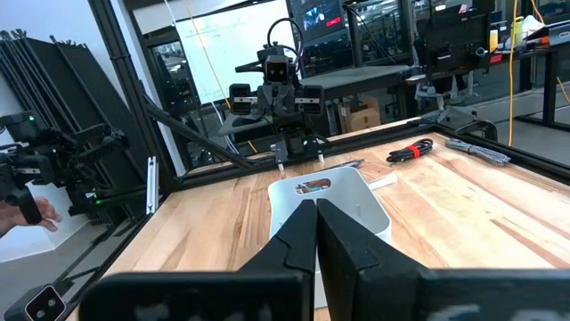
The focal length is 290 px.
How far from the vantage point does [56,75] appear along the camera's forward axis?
2.32 metres

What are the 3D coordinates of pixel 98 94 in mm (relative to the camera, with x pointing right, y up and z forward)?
(-1761, 614, 2627)

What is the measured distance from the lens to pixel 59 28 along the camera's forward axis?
8.304ft

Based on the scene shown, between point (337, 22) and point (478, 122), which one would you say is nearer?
point (478, 122)

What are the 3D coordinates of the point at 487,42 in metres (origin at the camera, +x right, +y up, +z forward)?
(1.479, 0.900, 2.180)

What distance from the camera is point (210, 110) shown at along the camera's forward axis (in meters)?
3.13

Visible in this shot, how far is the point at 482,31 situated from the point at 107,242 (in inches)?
131.85

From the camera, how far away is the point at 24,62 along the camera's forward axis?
2.21m

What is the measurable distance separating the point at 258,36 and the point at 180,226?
2.74 m

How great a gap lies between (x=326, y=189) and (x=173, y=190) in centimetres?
48.2

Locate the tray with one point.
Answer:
(329, 198)

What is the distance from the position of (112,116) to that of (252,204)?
268.5cm

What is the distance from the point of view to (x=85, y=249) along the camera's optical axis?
2306 millimetres

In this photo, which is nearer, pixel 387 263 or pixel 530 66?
pixel 387 263

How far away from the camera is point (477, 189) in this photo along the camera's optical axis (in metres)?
0.46

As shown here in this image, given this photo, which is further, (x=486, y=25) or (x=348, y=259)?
(x=486, y=25)

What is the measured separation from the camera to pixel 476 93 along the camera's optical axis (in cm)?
334.1

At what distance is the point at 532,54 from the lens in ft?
7.69
